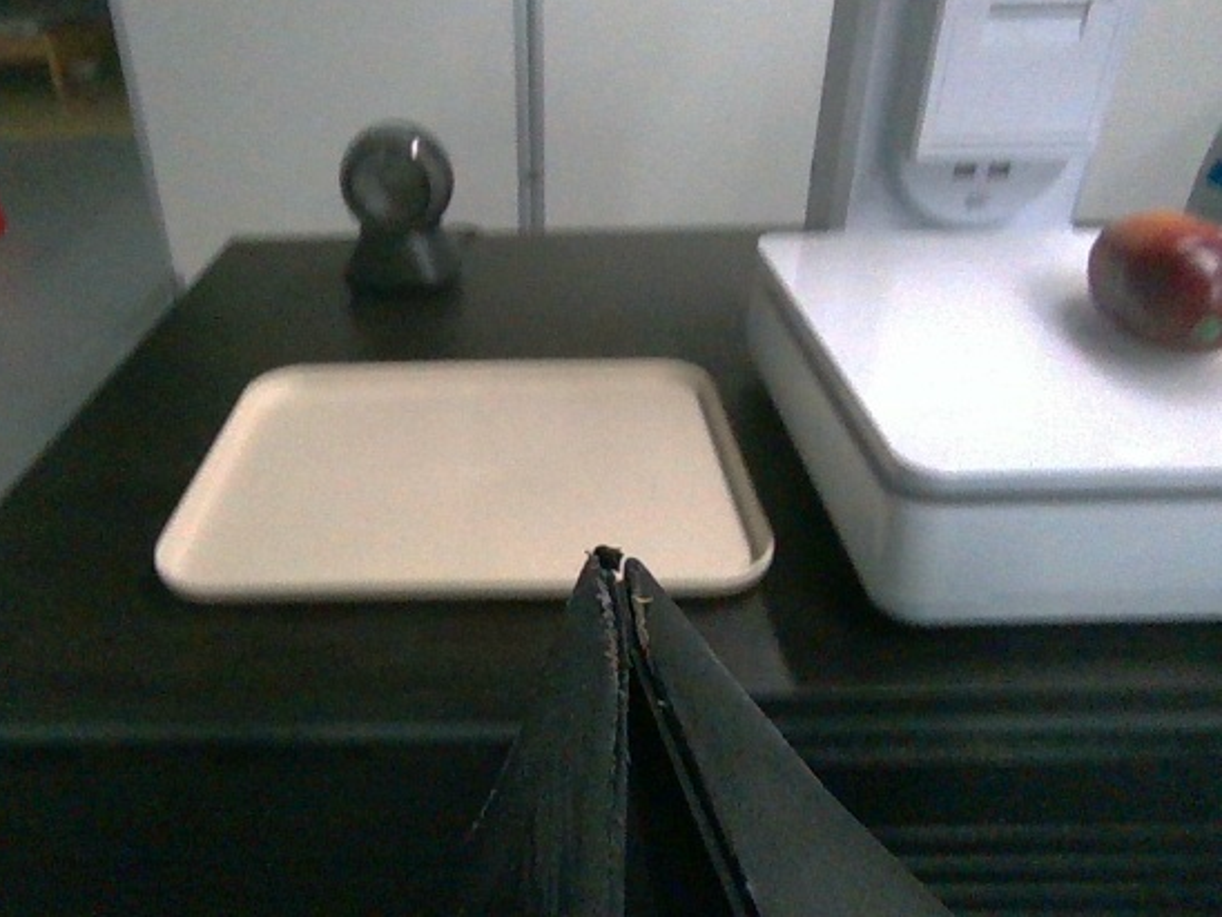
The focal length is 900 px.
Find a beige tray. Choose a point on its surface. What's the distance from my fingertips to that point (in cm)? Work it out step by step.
Where the fingertips would meet: pixel (607, 604), depth ~ 10.0 cm
Beige tray: pixel (382, 480), depth ~ 50.6 cm
Ahead = object depth - fingertip depth = 50.6 - 10.0 = 40.6 cm
Right of the fingertips ~ -9.1 cm
Down from the fingertips ~ 2.2 cm
Distance = sqrt(ahead**2 + right**2 + down**2) = sqrt(40.6**2 + (-9.1)**2 + 2.2**2) = 41.7 cm
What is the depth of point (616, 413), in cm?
55.9
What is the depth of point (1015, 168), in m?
0.622
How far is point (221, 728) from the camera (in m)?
0.367
